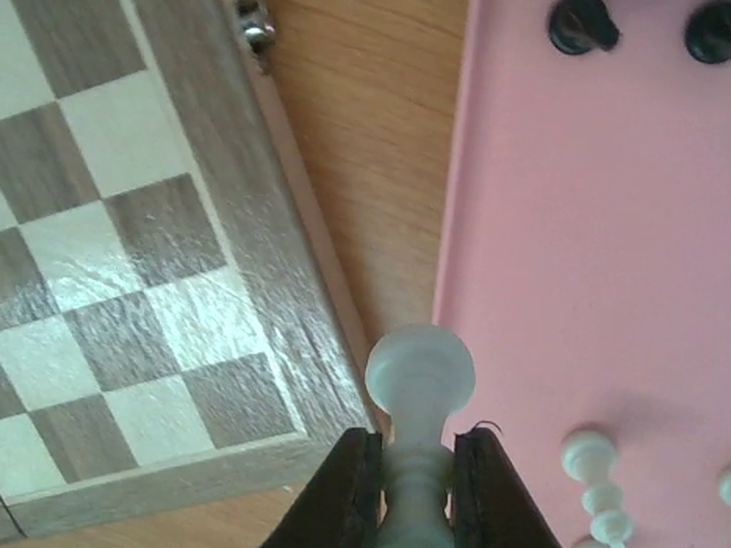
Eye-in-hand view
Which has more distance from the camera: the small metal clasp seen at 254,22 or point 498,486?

the small metal clasp seen at 254,22

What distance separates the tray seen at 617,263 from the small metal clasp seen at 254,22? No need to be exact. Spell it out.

one hundred thirty-six millimetres

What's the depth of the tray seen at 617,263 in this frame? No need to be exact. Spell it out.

one hundred ninety-six millimetres

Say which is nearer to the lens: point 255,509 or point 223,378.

point 223,378

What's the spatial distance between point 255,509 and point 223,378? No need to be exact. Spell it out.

eighty-one millimetres

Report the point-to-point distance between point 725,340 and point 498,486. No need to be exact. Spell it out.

one hundred sixty-nine millimetres

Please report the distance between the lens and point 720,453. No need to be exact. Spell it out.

two hundred sixteen millimetres

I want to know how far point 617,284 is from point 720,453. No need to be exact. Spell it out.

seventy-nine millimetres

